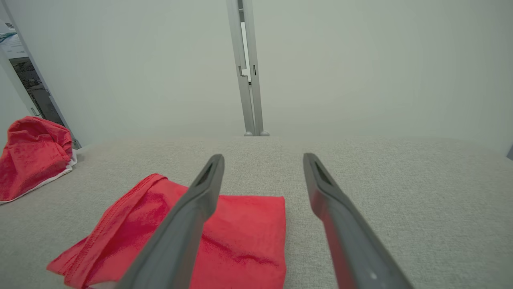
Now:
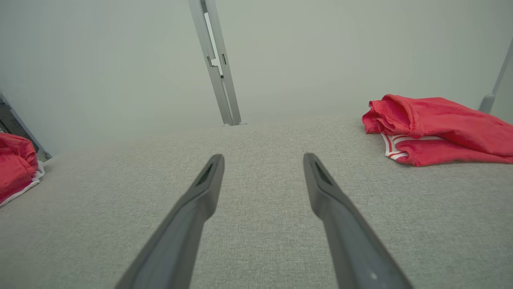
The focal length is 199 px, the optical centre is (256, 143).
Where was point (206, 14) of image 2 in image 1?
[242, 23]
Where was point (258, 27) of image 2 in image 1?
[291, 43]
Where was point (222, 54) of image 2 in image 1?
[253, 65]
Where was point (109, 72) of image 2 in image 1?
[144, 71]
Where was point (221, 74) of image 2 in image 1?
[249, 81]
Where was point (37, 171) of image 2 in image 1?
[71, 159]
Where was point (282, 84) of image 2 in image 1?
[309, 99]
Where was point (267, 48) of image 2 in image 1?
[298, 63]
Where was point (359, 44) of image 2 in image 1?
[392, 67]
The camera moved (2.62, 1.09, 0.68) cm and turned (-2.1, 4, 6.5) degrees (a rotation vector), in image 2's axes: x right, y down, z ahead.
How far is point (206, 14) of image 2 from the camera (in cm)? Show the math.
In image 1: (242, 23)
Lens distortion: small
With the camera's turn undone = (242, 23) rotated by (2.1, -4, -6.5) degrees = (213, 15)
Shift in x = 213 - 206 = 7 px, too small to triangulate
Estimated depth ~ 64.5 cm
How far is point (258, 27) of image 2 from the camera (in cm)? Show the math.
In image 1: (291, 43)
Lens distortion: small
With the camera's turn undone = (291, 43) rotated by (2.1, -4, -6.5) degrees = (265, 32)
Shift in x = 265 - 258 = 7 px, too small to triangulate
Estimated depth ~ 64.6 cm
